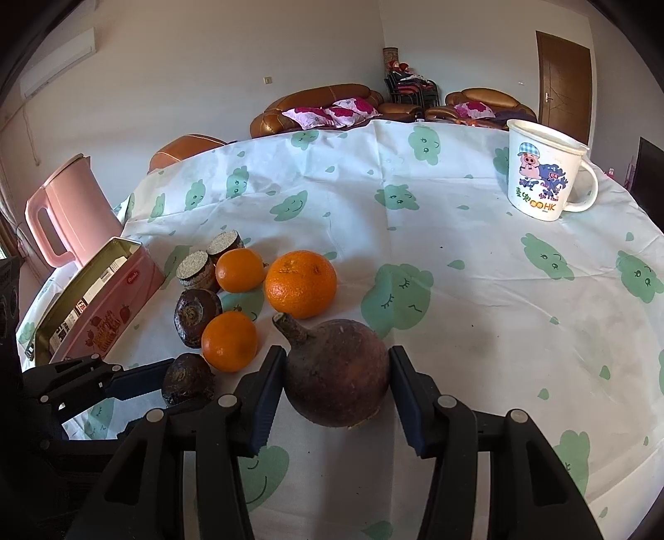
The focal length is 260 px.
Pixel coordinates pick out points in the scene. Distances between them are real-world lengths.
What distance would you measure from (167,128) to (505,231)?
2.643 m

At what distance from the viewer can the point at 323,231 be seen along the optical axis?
23.7 centimetres

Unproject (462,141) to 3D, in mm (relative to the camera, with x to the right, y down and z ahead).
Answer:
(176, -200, 278)

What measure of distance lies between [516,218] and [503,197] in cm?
5.0

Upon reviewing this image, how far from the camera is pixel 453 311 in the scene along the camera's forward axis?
0.151m

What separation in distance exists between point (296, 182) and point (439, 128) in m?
0.220

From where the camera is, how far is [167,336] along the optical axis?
17.5 cm

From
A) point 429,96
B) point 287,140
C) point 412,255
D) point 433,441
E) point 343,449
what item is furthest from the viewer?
point 429,96

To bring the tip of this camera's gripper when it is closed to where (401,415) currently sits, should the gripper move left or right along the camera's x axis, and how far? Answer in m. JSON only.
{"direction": "right", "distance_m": 0.025}

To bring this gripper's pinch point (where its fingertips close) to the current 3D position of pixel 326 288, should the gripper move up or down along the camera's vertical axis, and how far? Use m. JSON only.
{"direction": "up", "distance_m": 0.035}

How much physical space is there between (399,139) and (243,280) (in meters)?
0.277

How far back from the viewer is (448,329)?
0.143m

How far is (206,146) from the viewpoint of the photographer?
1082 millimetres

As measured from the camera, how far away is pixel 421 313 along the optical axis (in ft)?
0.501

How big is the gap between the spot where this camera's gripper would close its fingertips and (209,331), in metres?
0.076

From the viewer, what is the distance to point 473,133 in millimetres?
279

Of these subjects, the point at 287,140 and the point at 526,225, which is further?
the point at 287,140

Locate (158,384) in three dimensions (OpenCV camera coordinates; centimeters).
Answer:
(-11.5, 6.4, 12.9)

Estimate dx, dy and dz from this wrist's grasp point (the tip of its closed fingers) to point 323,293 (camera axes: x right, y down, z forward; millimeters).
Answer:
(-8, -32, 26)

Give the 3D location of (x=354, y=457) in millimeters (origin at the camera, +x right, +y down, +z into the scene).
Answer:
(9, 82, 103)

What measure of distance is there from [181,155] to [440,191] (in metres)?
1.357

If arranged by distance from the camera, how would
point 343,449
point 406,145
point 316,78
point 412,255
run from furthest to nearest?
point 316,78 → point 406,145 → point 412,255 → point 343,449

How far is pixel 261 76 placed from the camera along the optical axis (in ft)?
6.579

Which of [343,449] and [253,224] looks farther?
[253,224]

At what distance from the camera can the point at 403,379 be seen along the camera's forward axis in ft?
0.298

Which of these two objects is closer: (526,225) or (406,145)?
(526,225)

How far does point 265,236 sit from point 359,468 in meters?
0.218
